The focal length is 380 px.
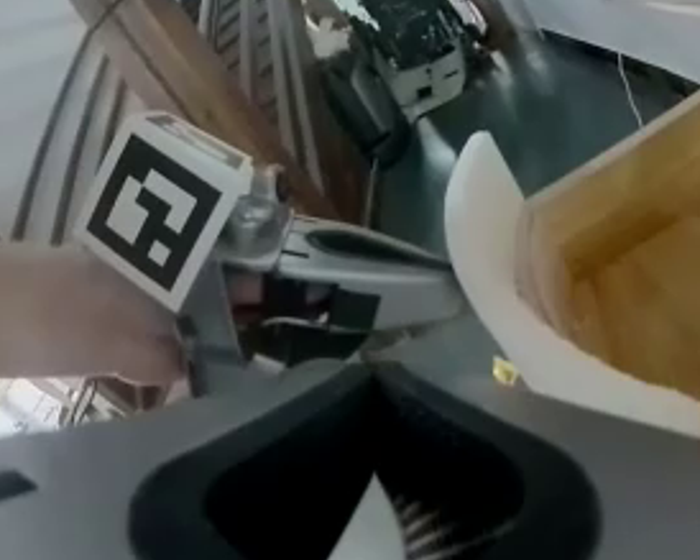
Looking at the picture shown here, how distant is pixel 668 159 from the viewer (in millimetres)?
244

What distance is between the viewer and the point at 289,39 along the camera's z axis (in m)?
1.619

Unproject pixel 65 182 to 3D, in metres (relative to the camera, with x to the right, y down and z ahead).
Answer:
(-1.581, -0.447, 1.823)

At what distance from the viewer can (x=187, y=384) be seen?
0.216 meters

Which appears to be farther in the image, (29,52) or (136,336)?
(29,52)

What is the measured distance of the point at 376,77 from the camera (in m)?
2.178

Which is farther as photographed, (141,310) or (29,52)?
(29,52)

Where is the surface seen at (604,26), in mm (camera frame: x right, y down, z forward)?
(1158, -1071, 1260)

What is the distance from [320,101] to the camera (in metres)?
1.783

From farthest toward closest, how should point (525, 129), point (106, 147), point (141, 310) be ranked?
point (106, 147) → point (525, 129) → point (141, 310)

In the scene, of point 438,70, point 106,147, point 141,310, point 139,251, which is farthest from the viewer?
point 438,70

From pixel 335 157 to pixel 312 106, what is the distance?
0.272 m

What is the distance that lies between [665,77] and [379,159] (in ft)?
4.961

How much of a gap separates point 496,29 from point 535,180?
2.169m

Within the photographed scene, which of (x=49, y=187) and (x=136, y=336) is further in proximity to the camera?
(x=49, y=187)

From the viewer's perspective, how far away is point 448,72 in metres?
2.506

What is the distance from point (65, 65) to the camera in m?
1.939

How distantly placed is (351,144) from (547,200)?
1808mm

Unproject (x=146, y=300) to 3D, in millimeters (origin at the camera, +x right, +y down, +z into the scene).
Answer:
(-99, 13, 182)

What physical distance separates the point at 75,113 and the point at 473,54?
2.907 metres

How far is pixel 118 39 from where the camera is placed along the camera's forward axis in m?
0.671

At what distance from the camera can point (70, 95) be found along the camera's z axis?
1.933m

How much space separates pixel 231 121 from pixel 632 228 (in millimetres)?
784
